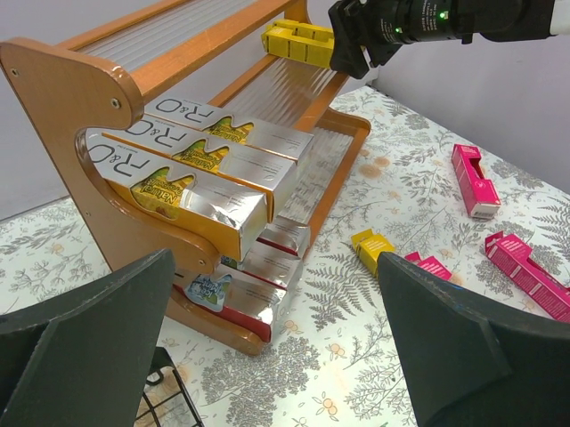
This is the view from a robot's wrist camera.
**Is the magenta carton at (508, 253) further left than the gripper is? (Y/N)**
N

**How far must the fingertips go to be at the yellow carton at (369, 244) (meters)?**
I'd put it at 0.342 m.

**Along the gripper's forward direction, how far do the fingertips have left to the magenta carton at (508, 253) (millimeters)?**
Around 181 mm to go.

